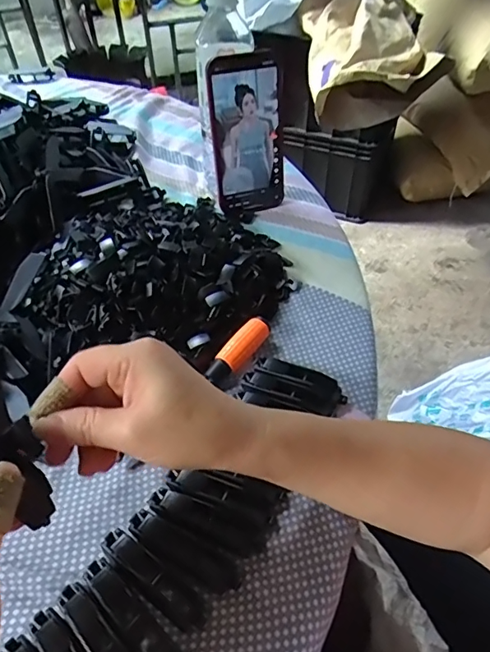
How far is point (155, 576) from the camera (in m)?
0.288
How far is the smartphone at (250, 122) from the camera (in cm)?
52.4
